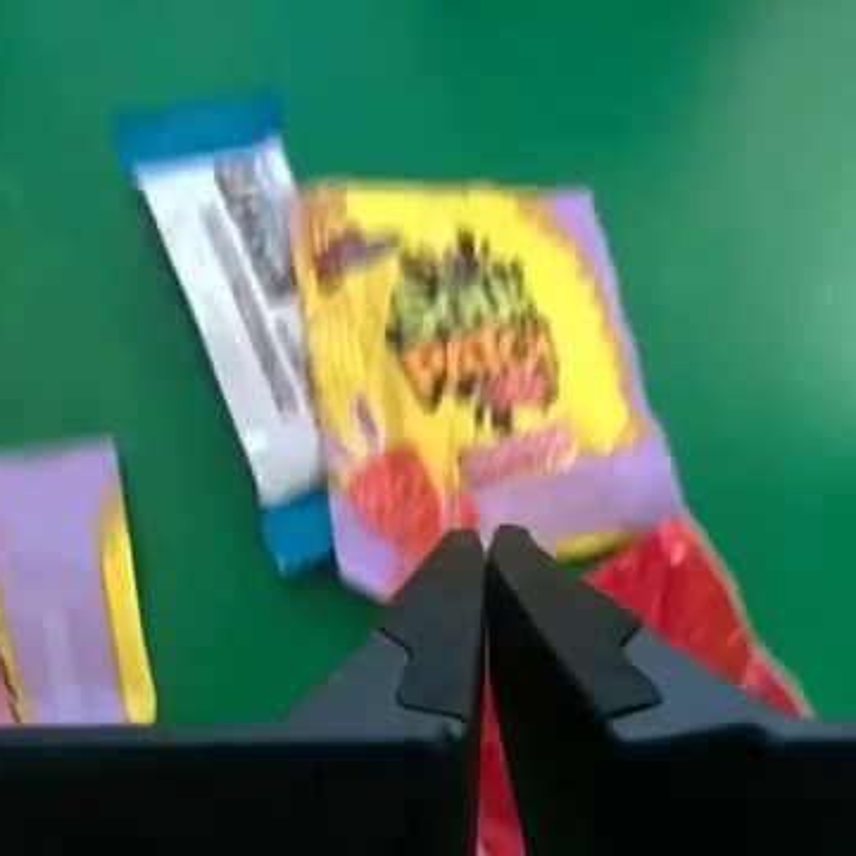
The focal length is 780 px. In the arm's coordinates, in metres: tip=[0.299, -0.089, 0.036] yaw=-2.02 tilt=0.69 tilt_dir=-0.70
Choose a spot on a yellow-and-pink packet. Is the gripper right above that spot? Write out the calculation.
Yellow-and-pink packet: pixel (476, 357)
Spot straight below the gripper: (428, 593)
Error right in the picture: about 0.007 m
Error up in the picture: about 0.046 m
Picture right, in the arm's axes = (cos(yaw), sin(yaw)) = (cos(-2.02), sin(-2.02)) = (-0.434, -0.901)
Picture up, in the arm's axes = (-sin(yaw), cos(yaw)) = (0.901, -0.434)
Move = error right * picture right + error up * picture up = 0.007 * (-0.434, -0.901) + 0.046 * (0.901, -0.434) = (0.038, -0.026) m
New position = tip + move = (0.299, -0.089) + (0.038, -0.026) = (0.337, -0.115) m
Distance to move = sqrt(0.038^2 + (-0.026)^2) = 0.046 m
Lined up (within 0.02 m)? 0.046 >= 0.02, so no
